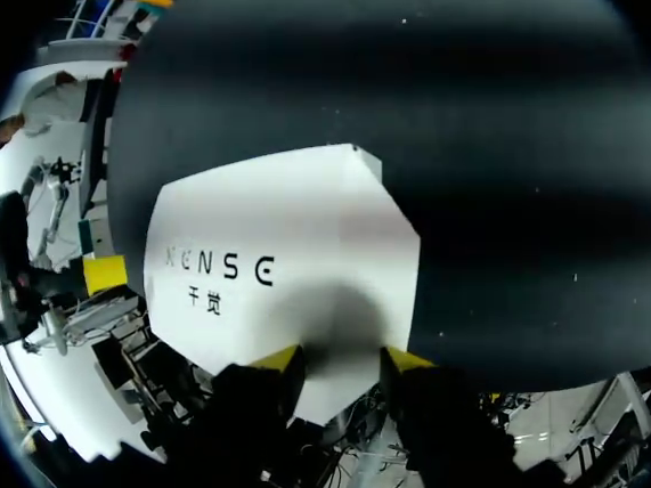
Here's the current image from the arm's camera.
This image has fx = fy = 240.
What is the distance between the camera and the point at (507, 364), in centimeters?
About 11.9 cm from the camera.
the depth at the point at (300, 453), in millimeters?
I'd say 942 mm.
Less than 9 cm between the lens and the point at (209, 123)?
No
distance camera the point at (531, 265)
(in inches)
4.1 in from the camera.
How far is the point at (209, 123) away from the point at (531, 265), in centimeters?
approx 29.6 cm
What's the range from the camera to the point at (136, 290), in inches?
I'd estimate 16.3 in.
